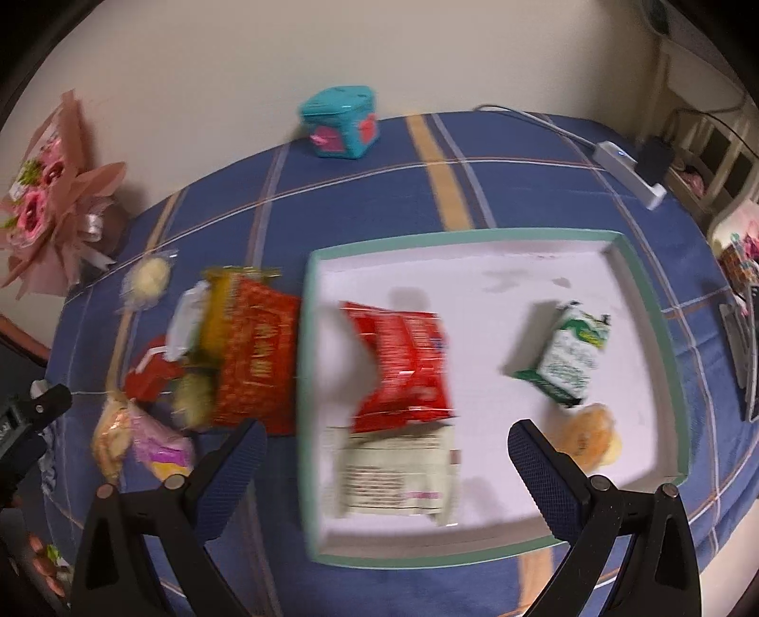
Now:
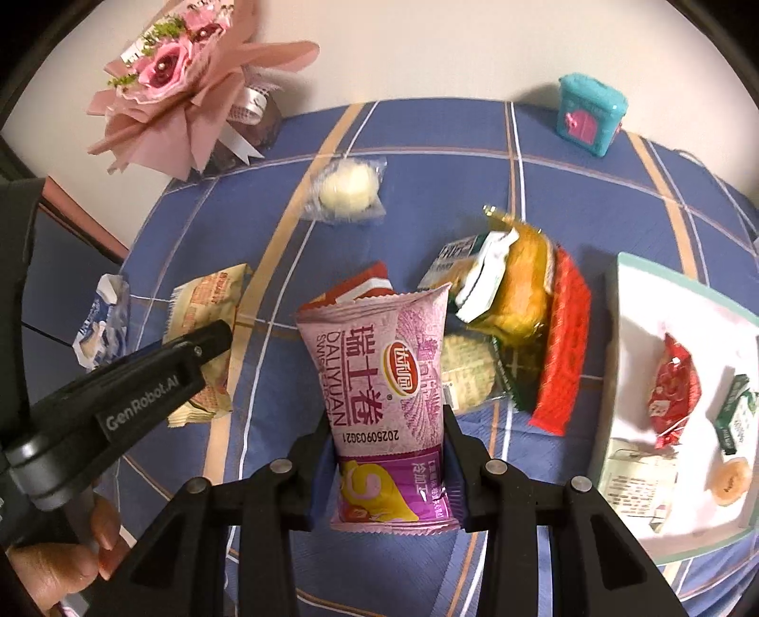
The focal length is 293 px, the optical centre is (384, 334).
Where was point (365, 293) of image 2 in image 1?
[150, 360]
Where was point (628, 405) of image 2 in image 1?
[355, 391]
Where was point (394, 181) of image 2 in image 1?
[182, 261]
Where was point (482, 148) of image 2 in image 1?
[244, 204]
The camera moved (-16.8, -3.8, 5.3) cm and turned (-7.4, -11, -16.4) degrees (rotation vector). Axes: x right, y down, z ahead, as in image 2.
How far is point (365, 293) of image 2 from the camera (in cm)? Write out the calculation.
Same point in image 1: (150, 360)
Lens distortion: too large to triangulate
Depth ≈ 20.6 cm
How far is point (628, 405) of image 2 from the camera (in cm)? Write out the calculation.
Same point in image 1: (355, 391)
Lens distortion: too large to triangulate
Depth ≈ 15.5 cm
